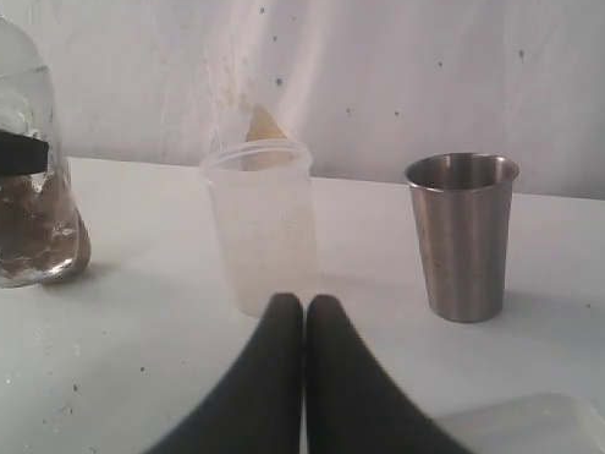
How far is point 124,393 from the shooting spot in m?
0.484

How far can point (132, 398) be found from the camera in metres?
0.478

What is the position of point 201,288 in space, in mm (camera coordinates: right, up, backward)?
(-106, -64, -634)

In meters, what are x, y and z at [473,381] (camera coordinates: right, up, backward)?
(0.122, -0.109, -0.440)

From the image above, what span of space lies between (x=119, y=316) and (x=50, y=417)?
0.146m

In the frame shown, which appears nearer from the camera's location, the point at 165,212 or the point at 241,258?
the point at 241,258

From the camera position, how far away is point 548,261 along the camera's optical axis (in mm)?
587

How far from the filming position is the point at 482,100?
758mm

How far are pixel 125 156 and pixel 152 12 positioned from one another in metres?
0.306

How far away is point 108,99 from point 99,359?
71.8 centimetres

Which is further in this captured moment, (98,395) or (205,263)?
(205,263)

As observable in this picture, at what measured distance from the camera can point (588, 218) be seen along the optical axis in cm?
66.1

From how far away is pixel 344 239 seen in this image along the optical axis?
0.698m

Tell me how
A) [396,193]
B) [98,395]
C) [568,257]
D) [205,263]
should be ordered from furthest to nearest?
[396,193] > [205,263] > [568,257] > [98,395]

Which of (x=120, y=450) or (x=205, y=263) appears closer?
(x=120, y=450)

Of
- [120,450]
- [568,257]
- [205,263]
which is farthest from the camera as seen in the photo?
[205,263]

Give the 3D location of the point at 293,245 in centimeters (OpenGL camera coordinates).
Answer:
(-0.8, -1.6, -53.8)

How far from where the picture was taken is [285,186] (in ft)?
1.672

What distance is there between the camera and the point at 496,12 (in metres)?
0.706

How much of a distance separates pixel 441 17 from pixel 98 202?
59.5cm

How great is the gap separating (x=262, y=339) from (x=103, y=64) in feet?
3.620

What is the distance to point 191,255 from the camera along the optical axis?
72.0cm

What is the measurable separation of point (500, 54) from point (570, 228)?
0.227m
